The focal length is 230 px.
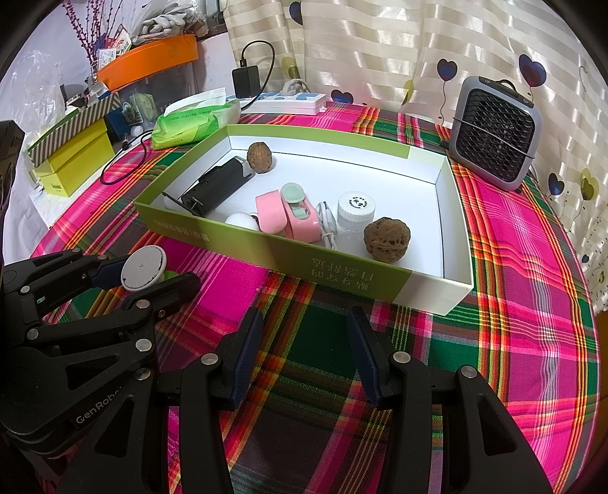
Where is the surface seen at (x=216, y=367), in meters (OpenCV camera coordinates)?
(-0.030, 0.039, 0.070)

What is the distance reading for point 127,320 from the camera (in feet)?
0.260

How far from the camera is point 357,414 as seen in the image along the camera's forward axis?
3.70 inches

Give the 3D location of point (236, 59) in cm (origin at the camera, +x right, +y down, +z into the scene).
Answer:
(-15.3, -44.8, 38.1)

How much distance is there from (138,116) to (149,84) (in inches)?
3.35

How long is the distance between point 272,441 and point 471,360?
12.1 cm

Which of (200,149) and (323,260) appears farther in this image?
(200,149)

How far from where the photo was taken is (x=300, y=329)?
12.5cm

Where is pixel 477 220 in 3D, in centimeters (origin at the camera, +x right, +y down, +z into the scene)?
(17.0, -3.4, 17.9)

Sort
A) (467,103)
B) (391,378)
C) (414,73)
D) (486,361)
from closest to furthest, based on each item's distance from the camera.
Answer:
(391,378) → (486,361) → (467,103) → (414,73)

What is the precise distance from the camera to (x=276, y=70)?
1.246 feet

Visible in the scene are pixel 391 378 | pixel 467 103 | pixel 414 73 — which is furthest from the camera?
pixel 414 73

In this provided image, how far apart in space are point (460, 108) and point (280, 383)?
340 millimetres

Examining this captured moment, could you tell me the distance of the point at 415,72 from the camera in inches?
11.35

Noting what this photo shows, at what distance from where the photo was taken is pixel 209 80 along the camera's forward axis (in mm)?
455

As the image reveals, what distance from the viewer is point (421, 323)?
12.3 cm

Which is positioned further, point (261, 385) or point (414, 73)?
point (414, 73)

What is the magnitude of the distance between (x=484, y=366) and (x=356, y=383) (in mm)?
85

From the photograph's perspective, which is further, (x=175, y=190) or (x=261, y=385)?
(x=175, y=190)

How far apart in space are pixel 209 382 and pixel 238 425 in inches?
1.97

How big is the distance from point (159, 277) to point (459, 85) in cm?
50.9

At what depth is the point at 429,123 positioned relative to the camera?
1.163 ft

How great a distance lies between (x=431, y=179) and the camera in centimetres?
20.2
